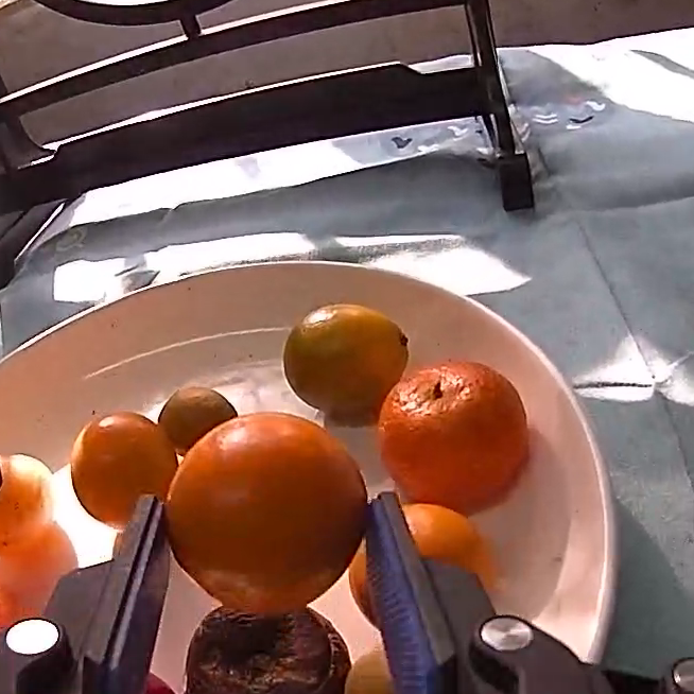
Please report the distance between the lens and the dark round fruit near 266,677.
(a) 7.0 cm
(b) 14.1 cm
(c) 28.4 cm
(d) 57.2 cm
b
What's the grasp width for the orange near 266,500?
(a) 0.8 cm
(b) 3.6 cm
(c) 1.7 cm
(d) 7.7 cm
b
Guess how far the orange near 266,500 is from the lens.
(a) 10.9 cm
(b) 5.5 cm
a
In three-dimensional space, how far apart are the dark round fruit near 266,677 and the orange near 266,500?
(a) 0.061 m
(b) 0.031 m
a
